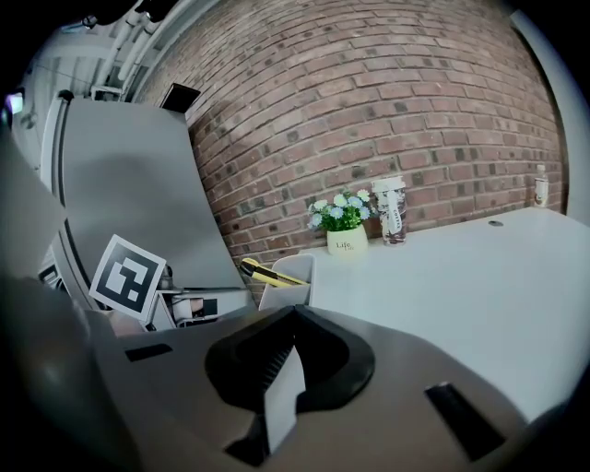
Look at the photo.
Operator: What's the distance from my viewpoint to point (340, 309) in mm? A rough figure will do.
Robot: 229
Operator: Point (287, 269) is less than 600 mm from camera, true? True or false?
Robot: True.
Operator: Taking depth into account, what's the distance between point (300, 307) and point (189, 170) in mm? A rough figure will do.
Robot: 637
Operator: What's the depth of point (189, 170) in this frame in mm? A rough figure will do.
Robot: 444
